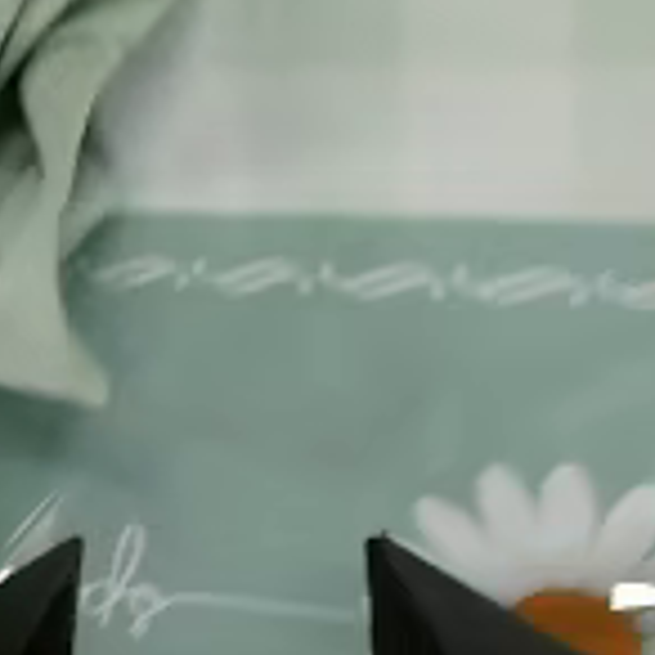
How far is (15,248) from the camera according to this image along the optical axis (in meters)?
0.295

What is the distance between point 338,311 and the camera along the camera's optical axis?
287mm

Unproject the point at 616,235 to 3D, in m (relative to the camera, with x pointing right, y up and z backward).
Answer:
(0.072, 0.023, -0.267)

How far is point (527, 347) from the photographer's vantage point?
0.281m

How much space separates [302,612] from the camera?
0.322 m

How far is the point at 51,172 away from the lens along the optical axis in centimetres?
28.6

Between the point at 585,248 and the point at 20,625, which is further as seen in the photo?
the point at 585,248

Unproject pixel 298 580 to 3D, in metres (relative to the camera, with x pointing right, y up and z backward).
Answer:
(-0.009, -0.079, -0.319)

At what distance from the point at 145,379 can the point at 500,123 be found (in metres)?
0.124

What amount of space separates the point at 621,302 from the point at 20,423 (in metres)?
0.181

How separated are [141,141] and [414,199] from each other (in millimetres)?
75

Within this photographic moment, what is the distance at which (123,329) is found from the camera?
30.0cm

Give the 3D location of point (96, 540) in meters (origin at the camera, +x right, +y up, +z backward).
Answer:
(-0.075, -0.070, -0.328)

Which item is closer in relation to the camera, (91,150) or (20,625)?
(20,625)

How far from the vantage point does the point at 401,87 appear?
264 mm

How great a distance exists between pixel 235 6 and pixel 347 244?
2.66 inches

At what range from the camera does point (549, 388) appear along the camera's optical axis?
28.3 centimetres

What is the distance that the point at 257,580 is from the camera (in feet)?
1.056

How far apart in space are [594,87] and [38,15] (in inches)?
5.61

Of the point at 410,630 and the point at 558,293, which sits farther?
the point at 558,293

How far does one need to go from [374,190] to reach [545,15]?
0.189ft
